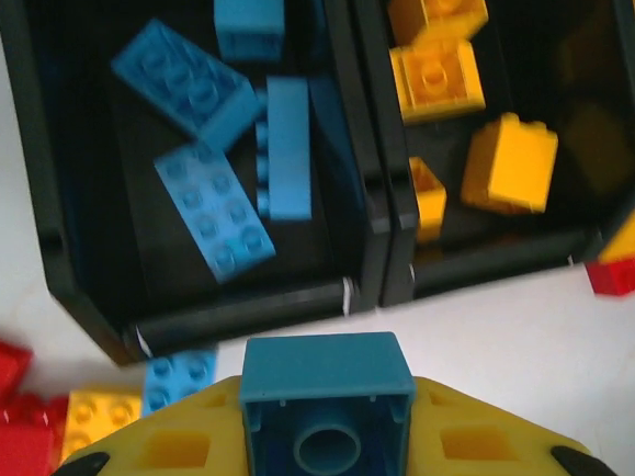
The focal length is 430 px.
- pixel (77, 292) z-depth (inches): 6
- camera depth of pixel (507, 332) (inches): 10
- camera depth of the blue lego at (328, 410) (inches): 3
